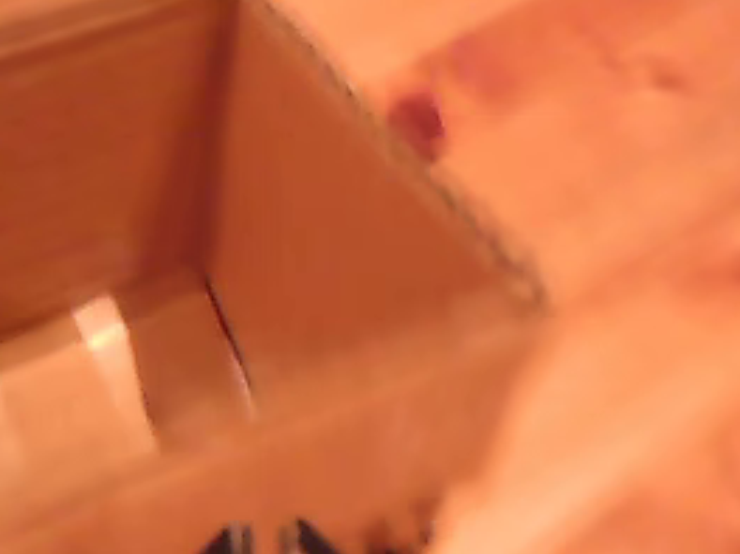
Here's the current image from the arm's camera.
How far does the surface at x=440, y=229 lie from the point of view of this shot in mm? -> 237 mm
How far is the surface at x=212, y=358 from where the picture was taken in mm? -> 343 mm
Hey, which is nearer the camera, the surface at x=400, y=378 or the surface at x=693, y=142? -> the surface at x=400, y=378
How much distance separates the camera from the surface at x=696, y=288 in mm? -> 466 mm
